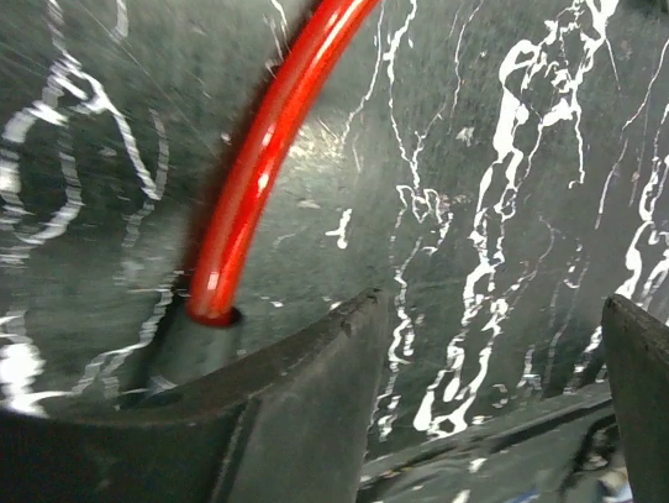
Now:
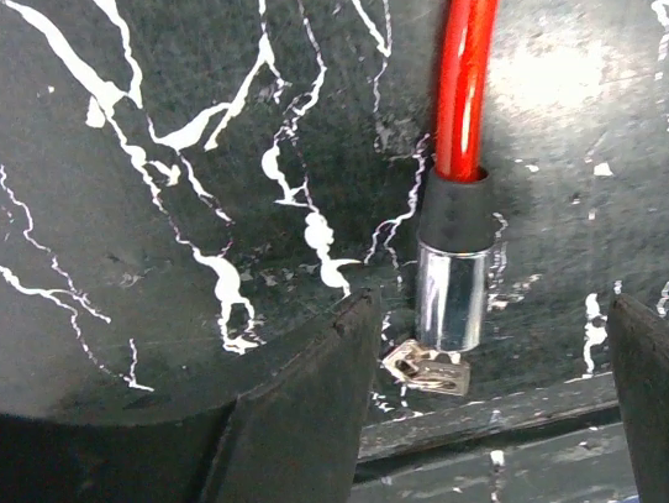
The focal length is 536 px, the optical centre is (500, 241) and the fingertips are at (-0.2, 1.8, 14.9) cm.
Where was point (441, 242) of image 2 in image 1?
[182, 379]
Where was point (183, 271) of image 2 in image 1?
out of view
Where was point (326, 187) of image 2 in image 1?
[48, 316]
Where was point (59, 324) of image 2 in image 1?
out of view
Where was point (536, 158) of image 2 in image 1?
[281, 296]
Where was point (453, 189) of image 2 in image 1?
[202, 327]
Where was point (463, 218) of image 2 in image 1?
[208, 353]
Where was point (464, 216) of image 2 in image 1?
[209, 352]
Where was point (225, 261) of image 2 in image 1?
out of view
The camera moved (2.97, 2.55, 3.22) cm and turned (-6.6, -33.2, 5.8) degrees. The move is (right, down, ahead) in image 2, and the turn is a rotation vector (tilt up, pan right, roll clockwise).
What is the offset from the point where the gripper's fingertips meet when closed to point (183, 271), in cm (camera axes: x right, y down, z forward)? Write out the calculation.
Same point in image 1: out of view, so can't triangulate
Depth by eye ~ 16.7 cm
Right of the camera = (x - centre x) * depth / focal length = (183 - 500) * 16.7 / 536 = -9.9 cm
Down from the camera = (y - centre y) * depth / focal length = (271 - 241) * 16.7 / 536 = 0.9 cm
Offset = (right, down, depth) - fingertips = (-9.9, 0.9, 16.7) - (-0.2, 1.8, 14.9) = (-9.7, -0.9, 1.8) cm
Between the fingers? no
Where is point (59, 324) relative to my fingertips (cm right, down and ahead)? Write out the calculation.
Same point in image 1: out of view, so can't triangulate
Depth by eye ~ 16.6 cm
Right of the camera ~ -13.9 cm
Down from the camera ~ 2.6 cm
Offset = (right, down, depth) - fingertips = (-13.9, 2.6, 16.6) - (-0.2, 1.8, 14.9) = (-13.7, 0.8, 1.7) cm
Between the fingers? no
